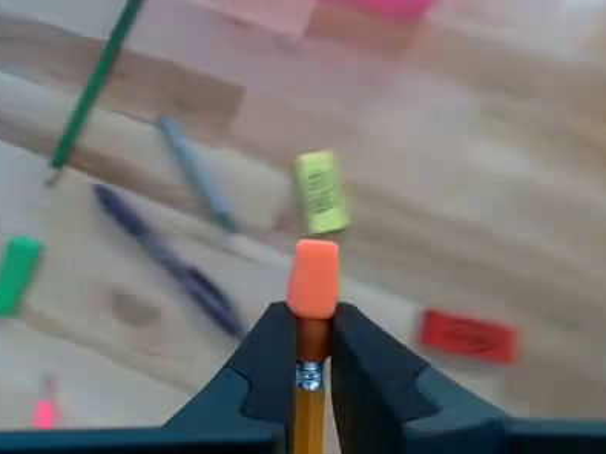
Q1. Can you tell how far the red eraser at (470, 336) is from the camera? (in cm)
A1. 26.9 cm

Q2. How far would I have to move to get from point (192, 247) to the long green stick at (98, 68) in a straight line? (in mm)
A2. 143 mm

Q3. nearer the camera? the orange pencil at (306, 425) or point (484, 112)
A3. the orange pencil at (306, 425)

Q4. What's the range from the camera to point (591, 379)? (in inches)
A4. 10.3 in

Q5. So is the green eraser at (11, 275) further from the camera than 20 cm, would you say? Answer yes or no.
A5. yes

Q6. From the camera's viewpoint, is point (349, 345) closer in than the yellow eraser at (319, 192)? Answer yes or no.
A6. yes

